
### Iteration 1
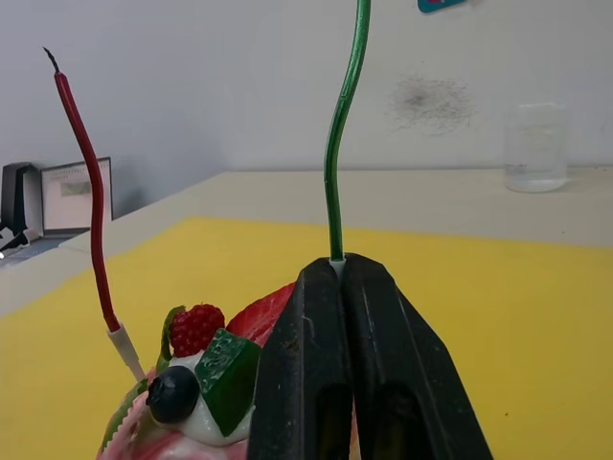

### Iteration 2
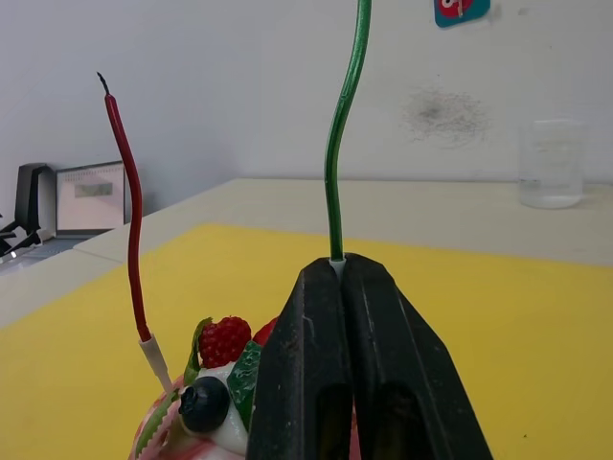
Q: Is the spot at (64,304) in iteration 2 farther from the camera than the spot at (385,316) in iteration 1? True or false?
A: true
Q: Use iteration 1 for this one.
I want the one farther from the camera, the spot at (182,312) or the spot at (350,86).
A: spot at (182,312)
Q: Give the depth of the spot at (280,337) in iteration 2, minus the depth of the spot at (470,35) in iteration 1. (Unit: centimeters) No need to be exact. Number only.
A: -43
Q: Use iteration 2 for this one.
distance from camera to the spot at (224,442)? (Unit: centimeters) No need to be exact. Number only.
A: 10
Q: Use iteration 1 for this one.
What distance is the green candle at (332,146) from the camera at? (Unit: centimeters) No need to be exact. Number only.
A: 10
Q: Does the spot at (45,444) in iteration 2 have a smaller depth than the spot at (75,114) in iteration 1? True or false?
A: false
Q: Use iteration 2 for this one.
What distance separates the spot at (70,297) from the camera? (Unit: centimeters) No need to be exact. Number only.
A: 39
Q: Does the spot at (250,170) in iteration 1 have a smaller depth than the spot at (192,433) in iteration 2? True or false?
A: false
